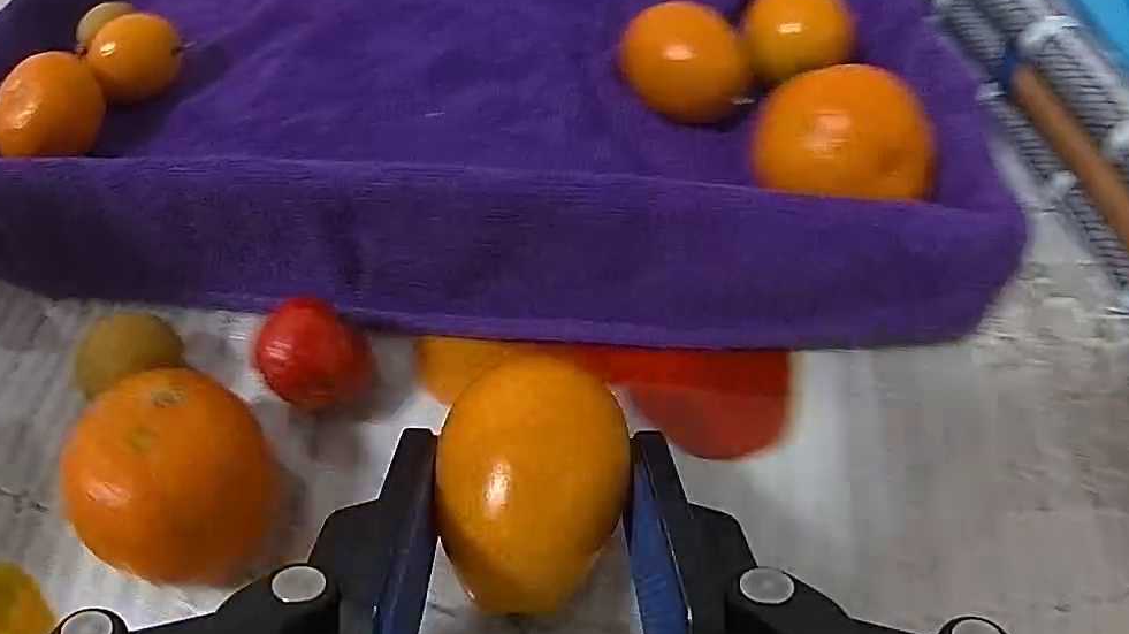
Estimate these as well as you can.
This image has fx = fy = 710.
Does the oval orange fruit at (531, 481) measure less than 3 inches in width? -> yes
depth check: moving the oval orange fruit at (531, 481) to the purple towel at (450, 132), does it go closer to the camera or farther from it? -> farther
